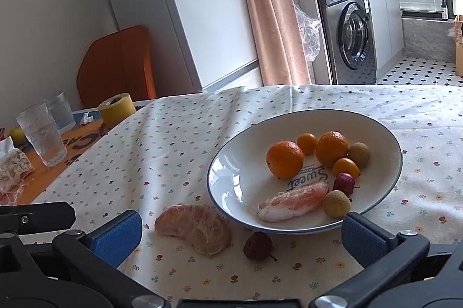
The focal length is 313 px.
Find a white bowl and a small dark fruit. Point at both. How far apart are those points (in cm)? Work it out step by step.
White bowl: pixel (227, 172), depth ≈ 35.3 cm
Small dark fruit: pixel (257, 245), depth ≈ 26.1 cm
Difference in the image plane ≈ 6.2 cm
Depth difference = 35.3 - 26.1 = 9.2 cm
Total distance = √(difference in the image plane² + depth difference²) = √(6.2² + 9.2²) = 11.1 cm
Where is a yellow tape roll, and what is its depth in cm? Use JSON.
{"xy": [116, 110], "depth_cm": 64.1}
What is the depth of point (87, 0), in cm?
126.0
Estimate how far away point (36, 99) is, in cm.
119.0
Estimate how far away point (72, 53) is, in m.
1.28
